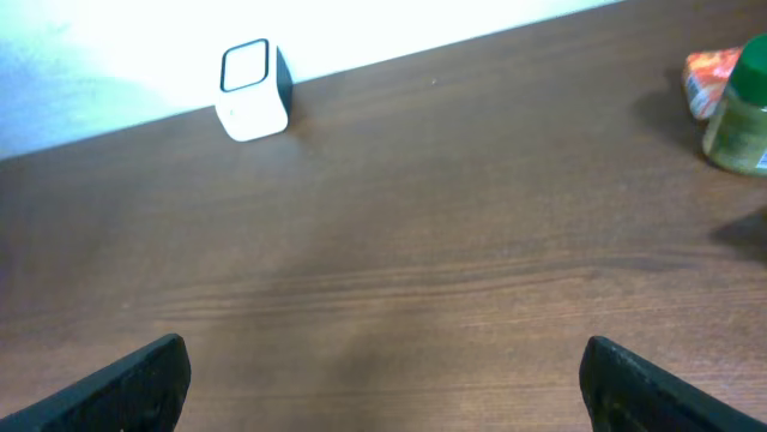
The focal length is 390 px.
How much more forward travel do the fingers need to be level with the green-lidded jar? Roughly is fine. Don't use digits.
Twenty-one centimetres.
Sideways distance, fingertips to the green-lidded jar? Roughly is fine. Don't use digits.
Twenty-six centimetres right.
